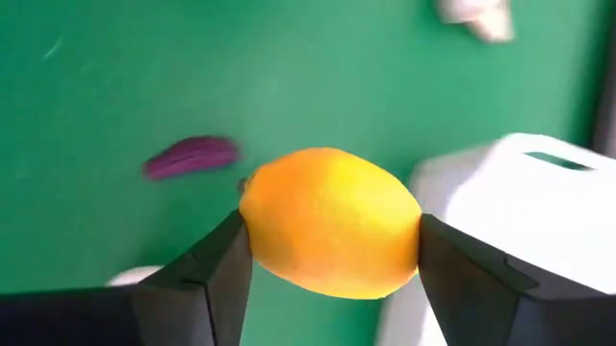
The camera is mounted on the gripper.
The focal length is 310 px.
The yellow fruit measures six centimetres across.
